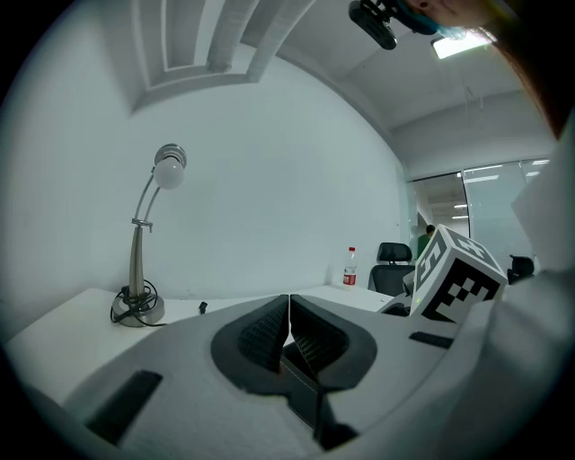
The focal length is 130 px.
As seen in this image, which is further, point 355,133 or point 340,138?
point 355,133

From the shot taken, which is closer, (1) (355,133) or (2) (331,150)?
(2) (331,150)

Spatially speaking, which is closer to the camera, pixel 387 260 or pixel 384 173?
pixel 387 260

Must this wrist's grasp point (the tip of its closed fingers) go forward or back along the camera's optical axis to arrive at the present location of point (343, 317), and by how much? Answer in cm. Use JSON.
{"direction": "back", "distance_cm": 4.5}

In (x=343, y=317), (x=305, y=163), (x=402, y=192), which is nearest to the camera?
(x=343, y=317)

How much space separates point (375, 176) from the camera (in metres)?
1.101

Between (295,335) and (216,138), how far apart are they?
0.656 meters

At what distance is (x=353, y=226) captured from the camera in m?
0.866

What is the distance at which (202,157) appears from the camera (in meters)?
0.432

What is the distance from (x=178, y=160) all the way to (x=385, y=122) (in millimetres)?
3447

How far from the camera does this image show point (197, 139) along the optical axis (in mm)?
418

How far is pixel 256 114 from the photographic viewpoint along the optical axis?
1.777 ft

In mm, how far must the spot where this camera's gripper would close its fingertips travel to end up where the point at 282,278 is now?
506

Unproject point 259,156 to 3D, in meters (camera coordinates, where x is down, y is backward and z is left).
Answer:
(-0.320, -0.547, 0.127)

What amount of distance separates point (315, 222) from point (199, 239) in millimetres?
533

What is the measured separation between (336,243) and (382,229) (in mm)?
697

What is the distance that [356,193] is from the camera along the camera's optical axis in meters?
0.904

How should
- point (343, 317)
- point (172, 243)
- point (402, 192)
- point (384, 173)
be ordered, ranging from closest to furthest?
point (343, 317) → point (172, 243) → point (384, 173) → point (402, 192)

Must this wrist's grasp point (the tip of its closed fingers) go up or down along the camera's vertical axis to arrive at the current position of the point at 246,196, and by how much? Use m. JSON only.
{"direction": "up", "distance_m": 0.186}

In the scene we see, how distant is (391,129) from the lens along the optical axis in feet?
6.719

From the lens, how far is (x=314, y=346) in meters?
0.069

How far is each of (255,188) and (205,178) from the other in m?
0.199

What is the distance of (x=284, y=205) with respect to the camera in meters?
0.602

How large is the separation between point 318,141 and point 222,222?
72.2 centimetres

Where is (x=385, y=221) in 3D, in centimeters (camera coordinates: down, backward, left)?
(-8.0, -117.4, -96.9)

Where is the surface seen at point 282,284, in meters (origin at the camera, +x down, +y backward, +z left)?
(0.247, -0.584, 0.025)

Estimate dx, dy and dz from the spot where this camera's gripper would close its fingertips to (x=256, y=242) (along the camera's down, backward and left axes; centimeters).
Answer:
(-0.3, -42.3, 13.5)
